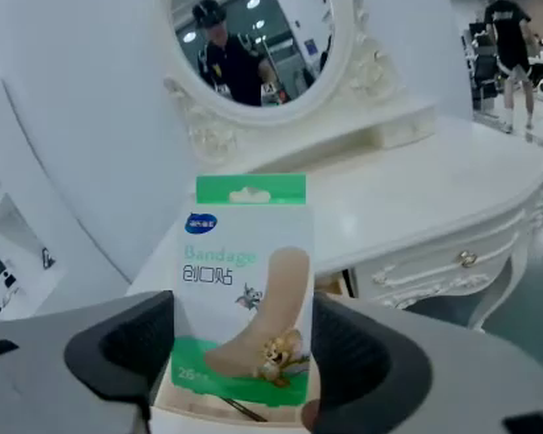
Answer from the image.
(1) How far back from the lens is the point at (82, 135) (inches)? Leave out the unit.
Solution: 22.8
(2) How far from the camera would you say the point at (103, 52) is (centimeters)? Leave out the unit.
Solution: 40.9
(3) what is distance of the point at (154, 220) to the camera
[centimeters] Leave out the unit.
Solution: 82.8
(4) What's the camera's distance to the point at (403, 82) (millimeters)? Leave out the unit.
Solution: 489
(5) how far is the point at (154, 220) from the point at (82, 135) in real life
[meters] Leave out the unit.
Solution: 0.516
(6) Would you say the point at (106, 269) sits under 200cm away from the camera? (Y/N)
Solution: Y
